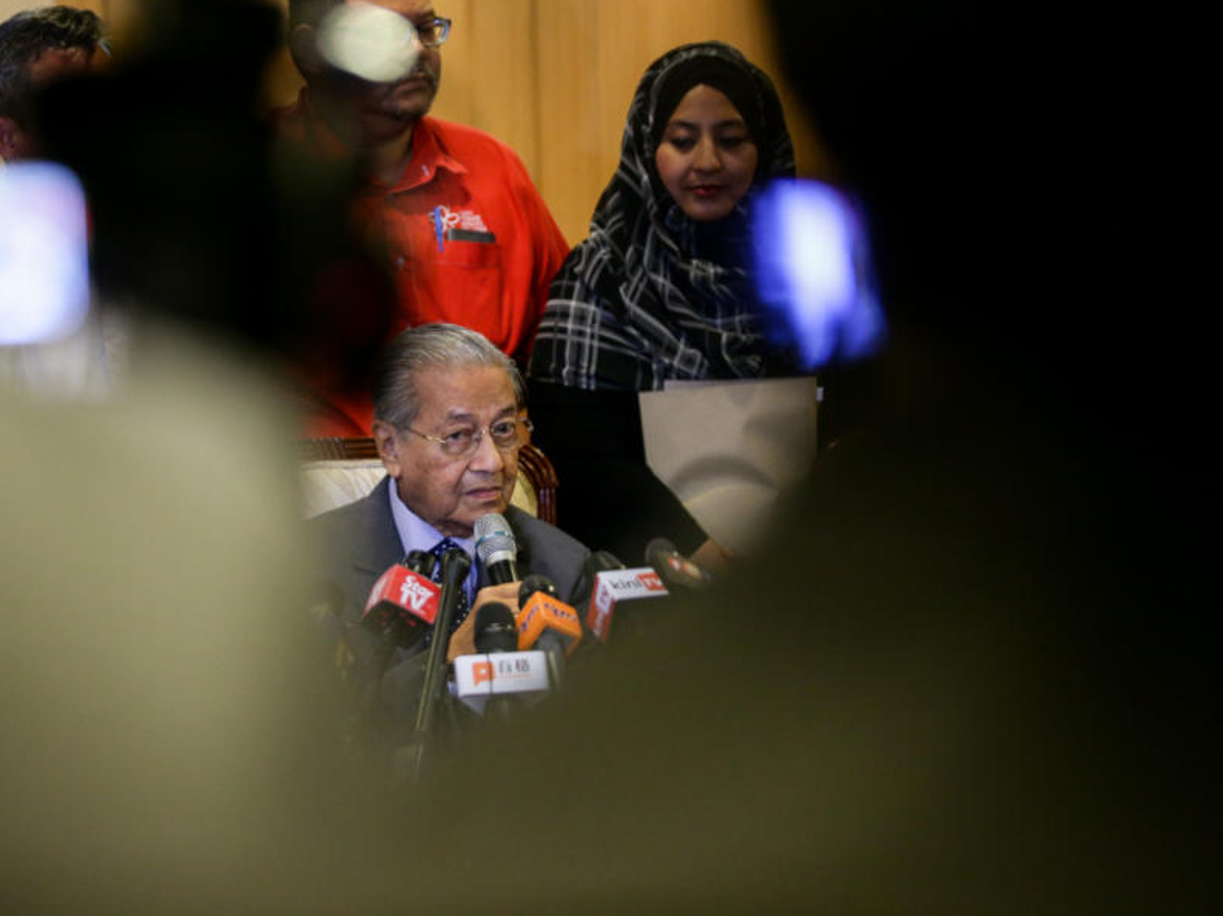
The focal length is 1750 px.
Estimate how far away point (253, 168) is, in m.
2.77
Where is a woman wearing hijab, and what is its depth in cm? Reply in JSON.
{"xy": [659, 292], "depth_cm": 292.4}
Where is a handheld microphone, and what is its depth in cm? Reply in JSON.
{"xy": [437, 654], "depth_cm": 252.6}
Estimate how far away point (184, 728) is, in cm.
262.6
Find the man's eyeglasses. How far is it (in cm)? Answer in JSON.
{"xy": [475, 437], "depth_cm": 285.0}
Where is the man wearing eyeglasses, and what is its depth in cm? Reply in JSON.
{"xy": [440, 488], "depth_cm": 282.3}
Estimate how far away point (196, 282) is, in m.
2.75
